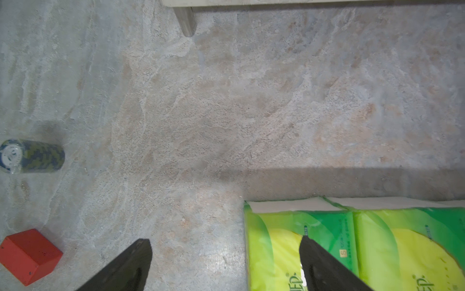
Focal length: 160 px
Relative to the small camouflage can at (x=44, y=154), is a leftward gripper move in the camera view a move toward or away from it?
Toward.
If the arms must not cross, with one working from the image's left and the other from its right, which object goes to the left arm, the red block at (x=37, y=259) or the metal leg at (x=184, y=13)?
The red block.
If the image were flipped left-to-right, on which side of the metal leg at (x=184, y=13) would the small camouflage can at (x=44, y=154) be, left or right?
Right.
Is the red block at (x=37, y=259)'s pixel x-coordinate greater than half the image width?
No.
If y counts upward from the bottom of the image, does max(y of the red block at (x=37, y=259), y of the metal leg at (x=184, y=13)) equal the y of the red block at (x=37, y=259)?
No.
